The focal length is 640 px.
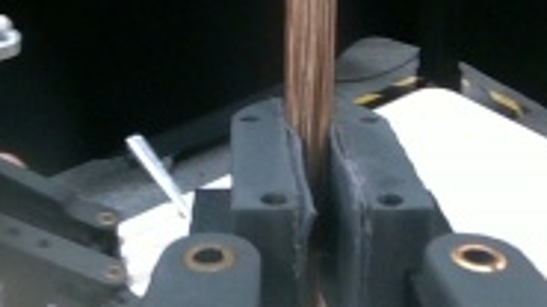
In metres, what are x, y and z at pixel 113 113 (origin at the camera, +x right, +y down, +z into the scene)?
(-0.358, -0.090, 1.420)

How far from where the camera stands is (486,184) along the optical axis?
52.0cm

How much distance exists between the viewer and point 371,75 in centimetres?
177.4

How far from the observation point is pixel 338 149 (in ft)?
0.314

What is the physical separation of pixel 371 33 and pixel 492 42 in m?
0.398

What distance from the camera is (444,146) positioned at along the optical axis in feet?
1.863

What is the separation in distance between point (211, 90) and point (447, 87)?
0.643 metres

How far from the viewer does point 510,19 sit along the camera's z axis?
147.5cm

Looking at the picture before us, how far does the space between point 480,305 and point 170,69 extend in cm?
142.7

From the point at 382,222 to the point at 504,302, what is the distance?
0.018 meters

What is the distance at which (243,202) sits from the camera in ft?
0.268

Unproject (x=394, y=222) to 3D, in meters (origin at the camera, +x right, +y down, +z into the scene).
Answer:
(0.015, 0.008, 0.079)

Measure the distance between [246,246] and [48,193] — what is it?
14.6cm

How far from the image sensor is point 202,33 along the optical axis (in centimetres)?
146.5

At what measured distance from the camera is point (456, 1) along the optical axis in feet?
5.204

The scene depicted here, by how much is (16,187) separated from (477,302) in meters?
0.170

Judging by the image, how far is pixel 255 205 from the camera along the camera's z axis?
0.081 meters

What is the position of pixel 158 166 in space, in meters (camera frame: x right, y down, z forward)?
(-0.073, 0.008, 0.405)
